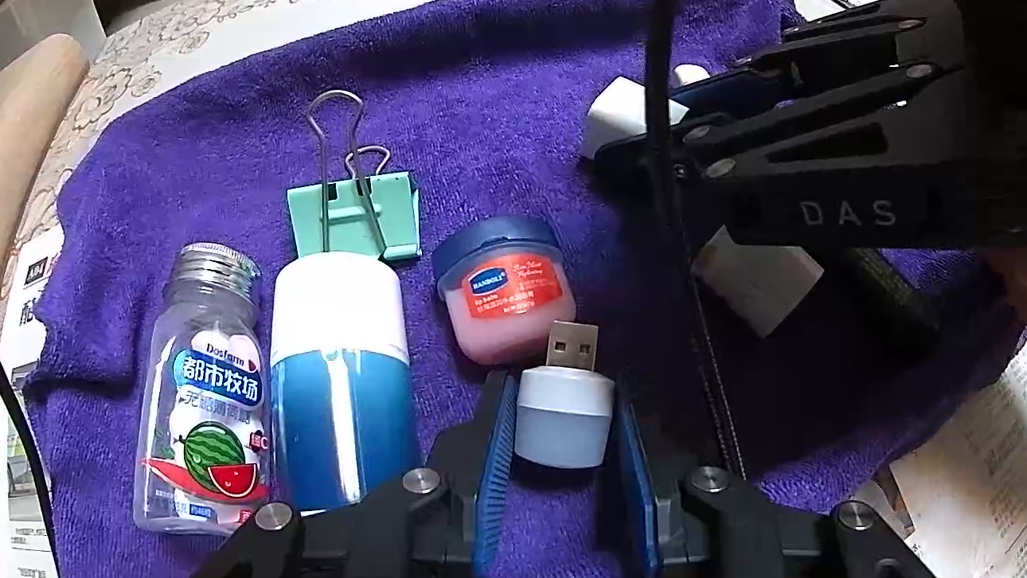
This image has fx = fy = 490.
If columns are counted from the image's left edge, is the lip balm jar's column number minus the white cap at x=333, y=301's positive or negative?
positive

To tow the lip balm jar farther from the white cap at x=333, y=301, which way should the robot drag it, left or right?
right

